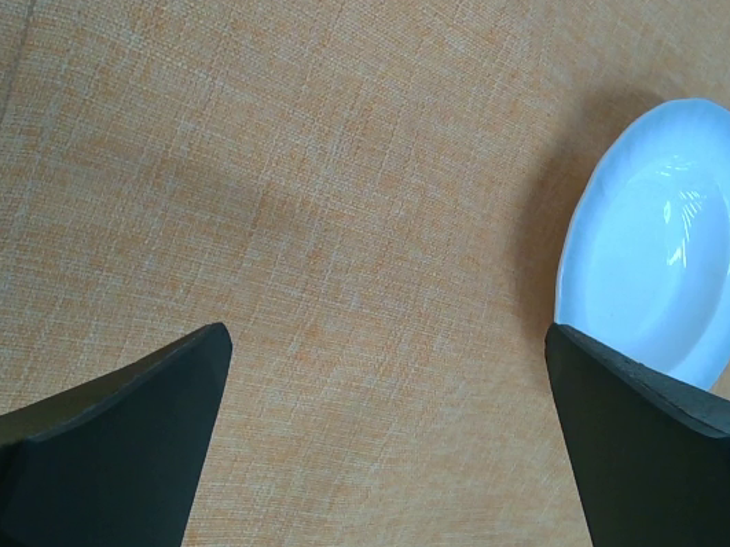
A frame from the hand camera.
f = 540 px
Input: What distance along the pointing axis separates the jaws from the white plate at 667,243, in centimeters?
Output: 16.3 centimeters
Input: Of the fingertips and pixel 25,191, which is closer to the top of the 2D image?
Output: pixel 25,191
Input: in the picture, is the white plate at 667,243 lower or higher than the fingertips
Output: higher
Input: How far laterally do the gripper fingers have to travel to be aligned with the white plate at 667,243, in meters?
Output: right: 0.188 meters
